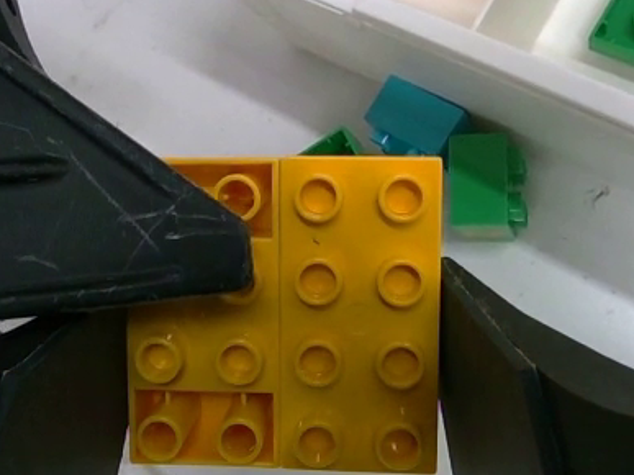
Question: How big is the depth gap between pixel (86,390) and pixel (534,393)? Report lengths in m.
Answer: 0.029 m

Question: What's the z-distance of pixel (425,287) from the camera? Report lengths in m.
Answer: 0.121 m

Question: How far does the camera sit from pixel (172,287)? Report lengths in m.
Answer: 0.106 m

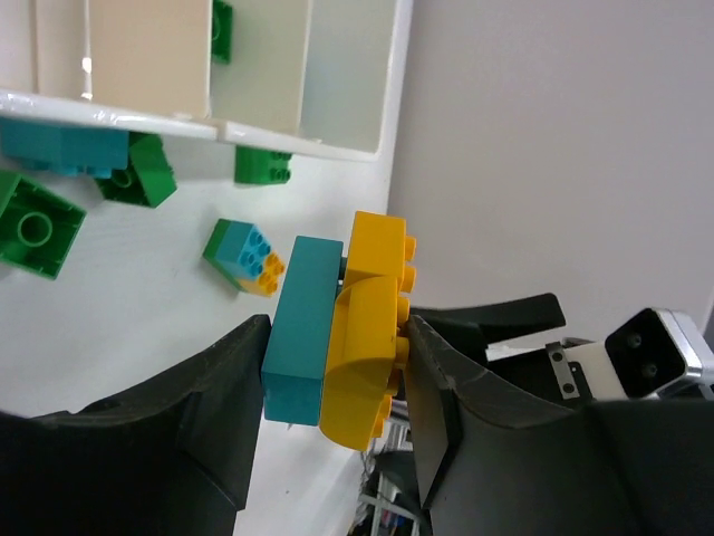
Question: How big is the depth gap between the green brick at pixel (36,229) and the yellow-orange brick at pixel (374,318)? Report lengths in m.
Answer: 0.035 m

Question: What's the z-distance of the teal brick at pixel (299,324) from the camera? Report lengths in m.
Answer: 0.141 m

Question: How far does the camera sit from pixel (49,314)? Report lengths in m.
Answer: 0.198 m

